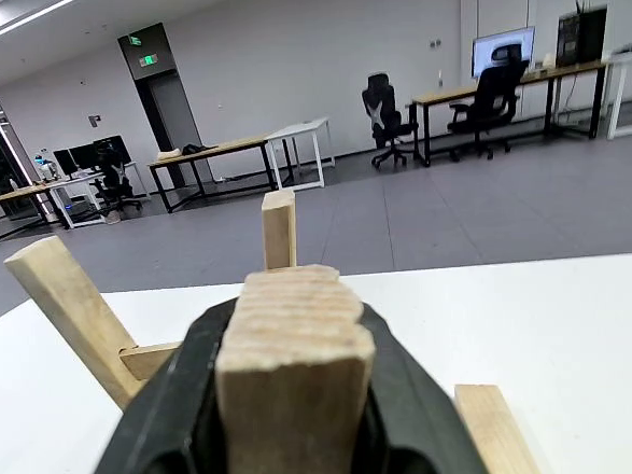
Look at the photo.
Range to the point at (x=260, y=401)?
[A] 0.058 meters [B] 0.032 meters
A
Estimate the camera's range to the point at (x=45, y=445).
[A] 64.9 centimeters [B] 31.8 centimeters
B
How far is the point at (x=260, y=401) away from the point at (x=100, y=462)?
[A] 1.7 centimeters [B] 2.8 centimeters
B
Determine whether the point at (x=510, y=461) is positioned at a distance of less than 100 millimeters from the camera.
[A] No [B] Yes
A
